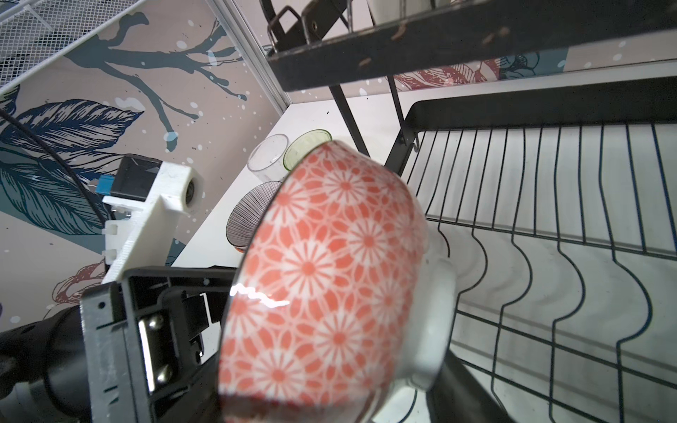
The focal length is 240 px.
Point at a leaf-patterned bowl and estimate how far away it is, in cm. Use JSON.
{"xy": [316, 319], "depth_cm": 6.0}
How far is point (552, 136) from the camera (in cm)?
28.6
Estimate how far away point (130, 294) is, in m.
0.105
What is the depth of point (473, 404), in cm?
6.7
